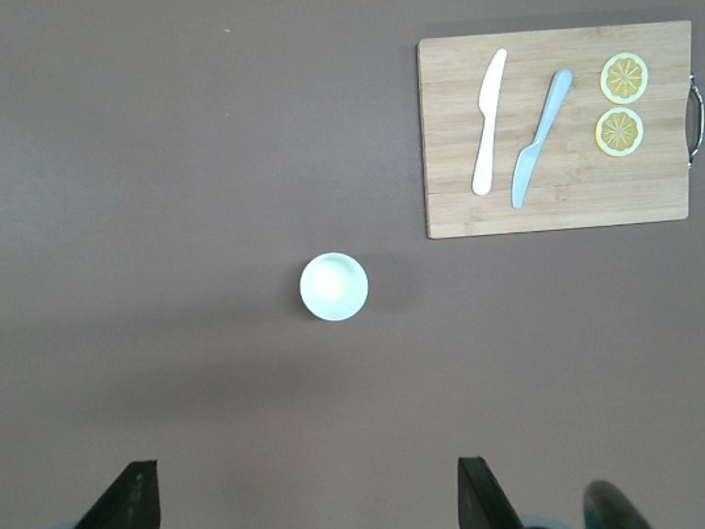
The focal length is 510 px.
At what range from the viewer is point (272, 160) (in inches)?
24.99

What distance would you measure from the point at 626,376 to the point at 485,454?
217mm

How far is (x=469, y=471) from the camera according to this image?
0.140 m

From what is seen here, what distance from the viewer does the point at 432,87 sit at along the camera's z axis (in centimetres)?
62.5

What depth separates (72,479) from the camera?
0.663 m

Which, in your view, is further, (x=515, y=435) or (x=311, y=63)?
(x=515, y=435)

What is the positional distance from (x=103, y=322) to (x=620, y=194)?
2.228ft

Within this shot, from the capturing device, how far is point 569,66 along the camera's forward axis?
0.628m

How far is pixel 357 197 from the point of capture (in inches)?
25.33

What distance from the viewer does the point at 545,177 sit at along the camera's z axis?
639 millimetres

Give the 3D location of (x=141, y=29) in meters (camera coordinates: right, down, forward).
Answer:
(-0.256, -0.284, 0.613)

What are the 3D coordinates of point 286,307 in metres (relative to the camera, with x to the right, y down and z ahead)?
(-0.085, 0.056, 0.653)

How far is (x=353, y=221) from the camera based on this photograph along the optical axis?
64.6cm

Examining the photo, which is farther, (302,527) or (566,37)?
(302,527)

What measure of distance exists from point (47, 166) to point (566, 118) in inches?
25.38

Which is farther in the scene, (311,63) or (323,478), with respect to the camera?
(323,478)

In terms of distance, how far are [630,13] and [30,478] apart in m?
0.979

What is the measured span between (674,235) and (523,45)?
0.313 m

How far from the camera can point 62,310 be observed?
2.104 ft

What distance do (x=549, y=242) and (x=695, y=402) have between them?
0.305m

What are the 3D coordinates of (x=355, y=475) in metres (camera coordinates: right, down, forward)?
(0.003, 0.287, 0.679)
